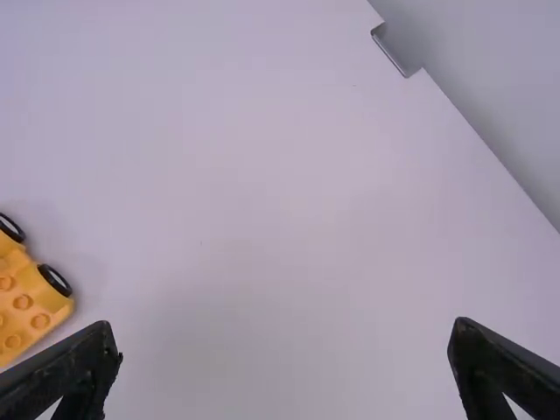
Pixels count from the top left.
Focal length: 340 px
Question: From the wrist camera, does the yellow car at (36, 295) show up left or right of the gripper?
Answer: left

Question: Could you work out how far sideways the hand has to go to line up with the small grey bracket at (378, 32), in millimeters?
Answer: 105 millimeters right

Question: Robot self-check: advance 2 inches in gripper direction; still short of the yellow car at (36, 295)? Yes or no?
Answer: yes

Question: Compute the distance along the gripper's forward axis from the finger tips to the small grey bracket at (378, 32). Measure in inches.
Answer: 13.9 inches

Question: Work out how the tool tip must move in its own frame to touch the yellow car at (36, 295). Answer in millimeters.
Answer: 151 millimeters left; 63 millimeters down; 95 millimeters forward

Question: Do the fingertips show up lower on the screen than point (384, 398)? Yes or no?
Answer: no

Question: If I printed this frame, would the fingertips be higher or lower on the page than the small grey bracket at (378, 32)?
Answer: lower

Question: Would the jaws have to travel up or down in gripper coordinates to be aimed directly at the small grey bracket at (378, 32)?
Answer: up

